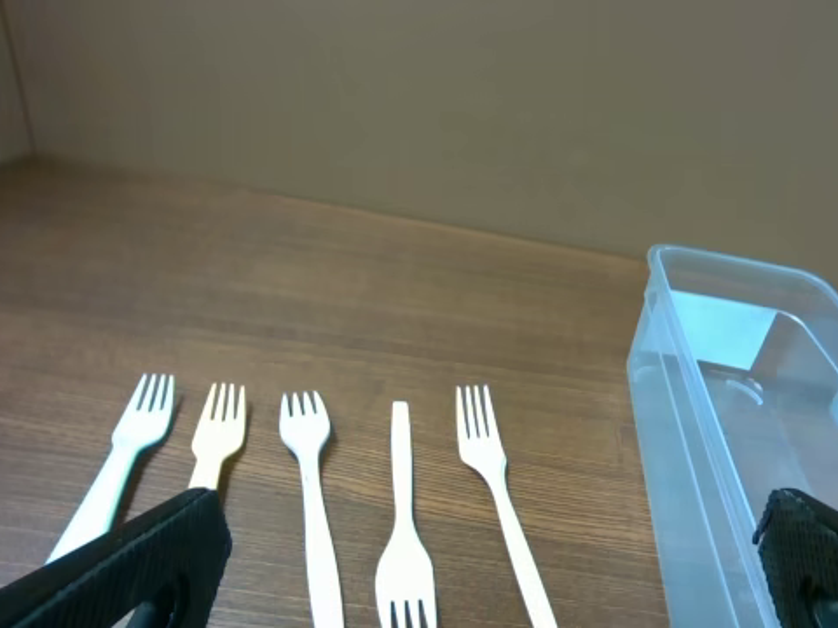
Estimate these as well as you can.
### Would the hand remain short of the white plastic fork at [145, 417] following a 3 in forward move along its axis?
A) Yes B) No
A

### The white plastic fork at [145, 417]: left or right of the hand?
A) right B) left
B

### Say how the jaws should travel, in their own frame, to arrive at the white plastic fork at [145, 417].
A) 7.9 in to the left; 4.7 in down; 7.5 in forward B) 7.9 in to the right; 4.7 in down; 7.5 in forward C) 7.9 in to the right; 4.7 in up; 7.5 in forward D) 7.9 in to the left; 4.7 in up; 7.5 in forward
A

